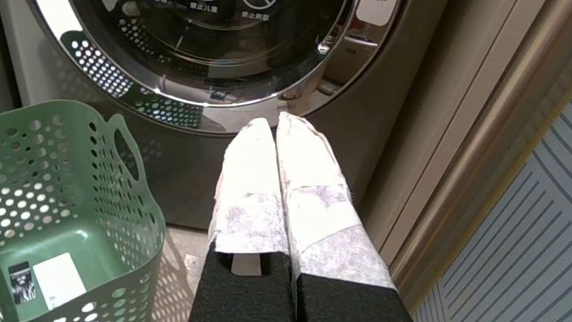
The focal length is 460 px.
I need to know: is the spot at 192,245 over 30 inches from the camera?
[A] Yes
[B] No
A
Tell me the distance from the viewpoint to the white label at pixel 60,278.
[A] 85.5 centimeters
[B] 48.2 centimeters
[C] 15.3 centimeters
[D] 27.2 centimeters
A
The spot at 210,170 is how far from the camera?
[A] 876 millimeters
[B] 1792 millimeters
A
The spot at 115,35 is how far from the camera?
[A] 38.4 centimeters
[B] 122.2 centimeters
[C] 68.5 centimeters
C
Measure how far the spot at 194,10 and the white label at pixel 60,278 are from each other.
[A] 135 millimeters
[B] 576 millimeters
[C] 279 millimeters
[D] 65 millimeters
B
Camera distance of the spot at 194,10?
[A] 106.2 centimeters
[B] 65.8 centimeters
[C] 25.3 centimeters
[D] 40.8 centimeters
B
